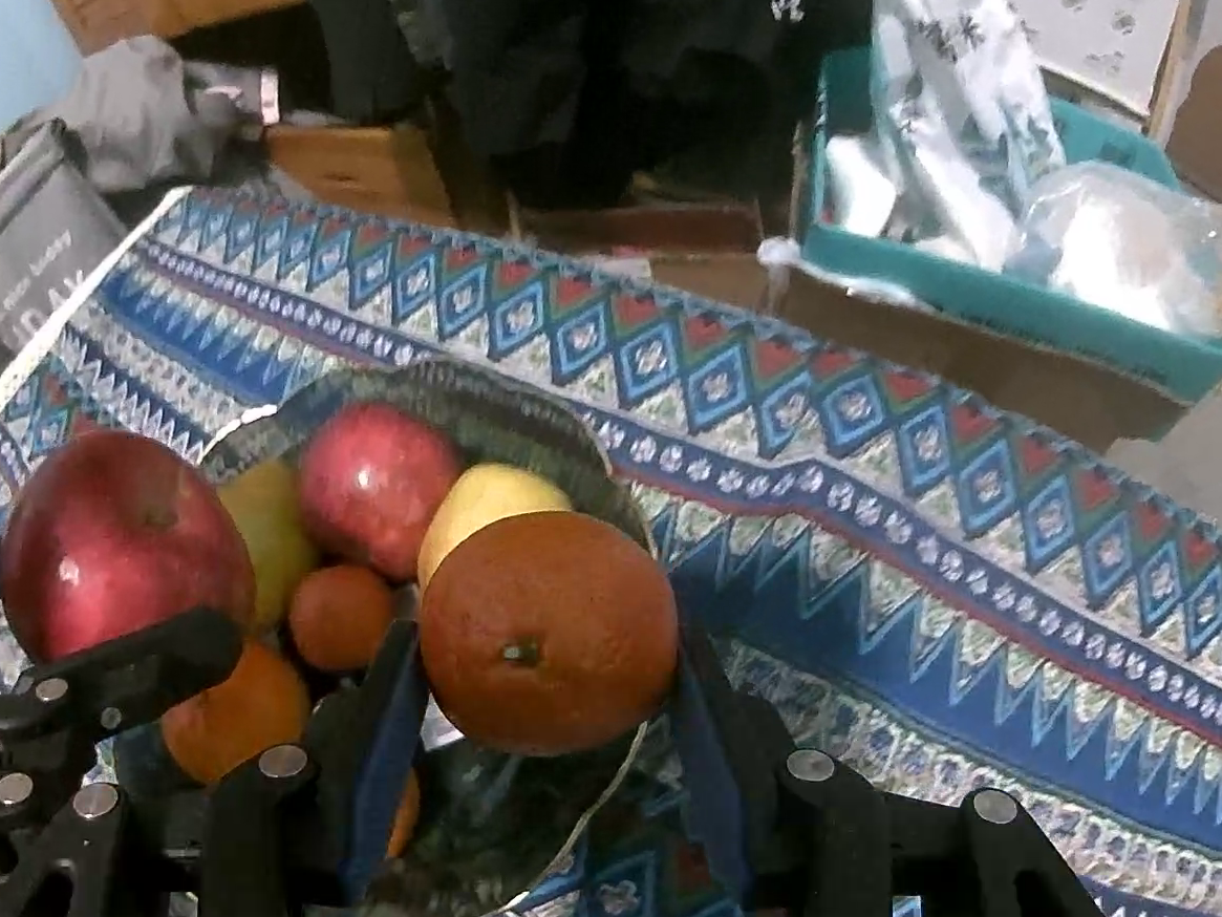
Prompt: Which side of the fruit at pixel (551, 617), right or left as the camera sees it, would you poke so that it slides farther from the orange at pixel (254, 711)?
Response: Left

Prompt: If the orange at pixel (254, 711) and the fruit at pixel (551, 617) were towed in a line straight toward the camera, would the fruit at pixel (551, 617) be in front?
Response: Yes

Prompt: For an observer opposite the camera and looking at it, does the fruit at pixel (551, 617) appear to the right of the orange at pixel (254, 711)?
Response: No

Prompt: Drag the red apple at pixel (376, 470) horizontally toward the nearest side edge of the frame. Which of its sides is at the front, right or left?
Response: Left

